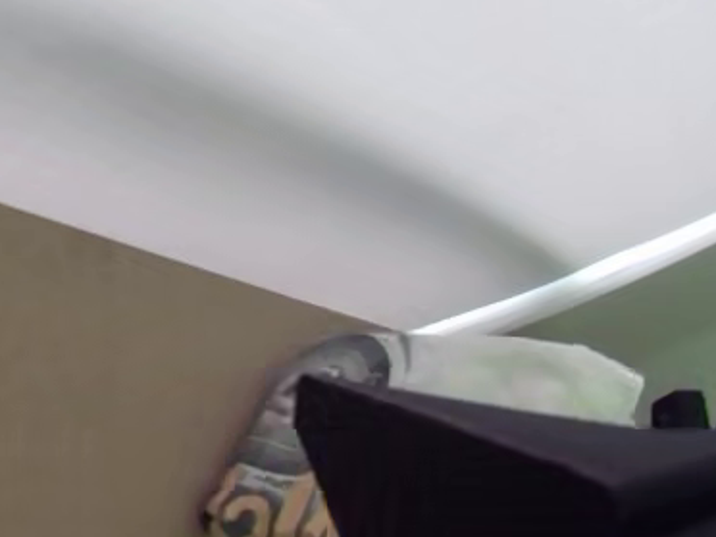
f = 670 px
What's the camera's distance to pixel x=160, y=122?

It's 49.2 cm away.

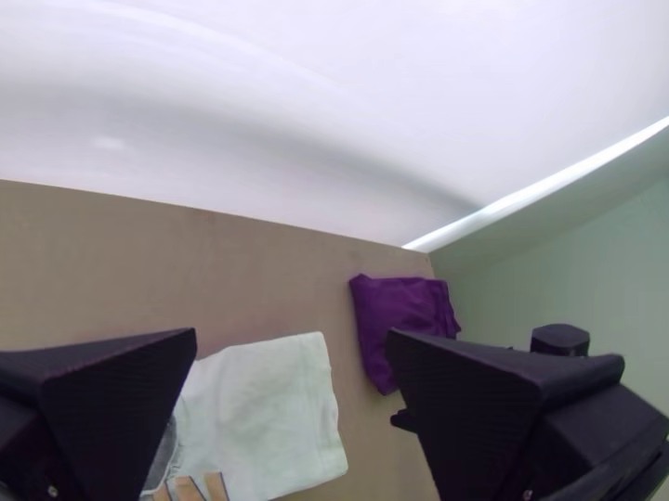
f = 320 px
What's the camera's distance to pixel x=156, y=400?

It's 7.0 cm away.

